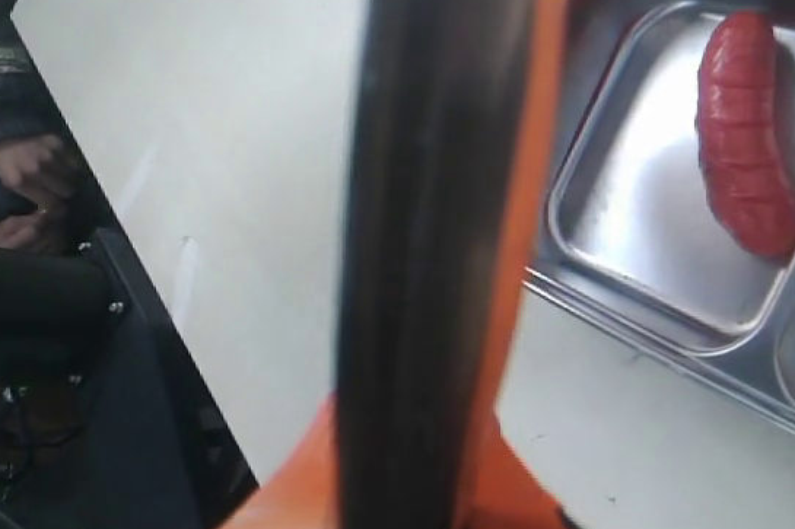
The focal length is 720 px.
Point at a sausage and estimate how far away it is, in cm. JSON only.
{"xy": [743, 136], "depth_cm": 27.0}
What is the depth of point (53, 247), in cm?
93.3
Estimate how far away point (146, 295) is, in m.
0.532
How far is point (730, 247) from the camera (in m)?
0.286
